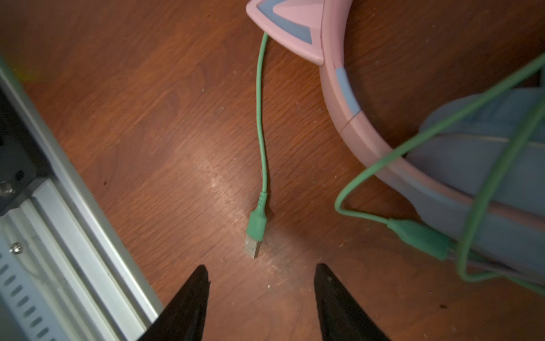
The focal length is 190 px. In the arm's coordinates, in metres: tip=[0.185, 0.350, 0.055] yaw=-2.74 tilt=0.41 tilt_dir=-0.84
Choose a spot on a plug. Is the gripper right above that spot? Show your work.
Plug: at (255, 233)
Going straight down, the gripper lands at: (268, 233)
Gap right in the picture: about -0.009 m
Gap up in the picture: about 0.001 m
Picture right, in the arm's axes = (cos(yaw), sin(yaw)) = (cos(-2.74), sin(-2.74)) = (-0.920, -0.391)
Picture up, in the arm's axes = (-sin(yaw), cos(yaw)) = (0.391, -0.920)
Move = gap right * picture right + gap up * picture up = -0.009 * (-0.920, -0.391) + 0.001 * (0.391, -0.920) = (0.009, 0.003) m
Target = tip + move = (0.185, 0.350) + (0.009, 0.003) = (0.194, 0.353) m
Distance to move = sqrt(0.009^2 + 0.003^2) = 0.009 m
Lined up (within 0.02 m)? 0.009 < 0.02, so yes
